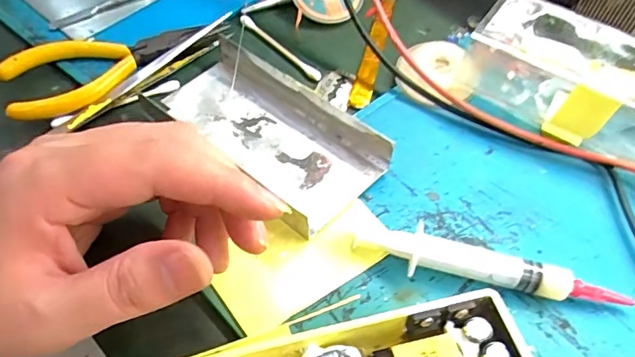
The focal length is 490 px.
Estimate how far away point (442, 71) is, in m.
0.259
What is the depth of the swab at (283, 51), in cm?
29.3
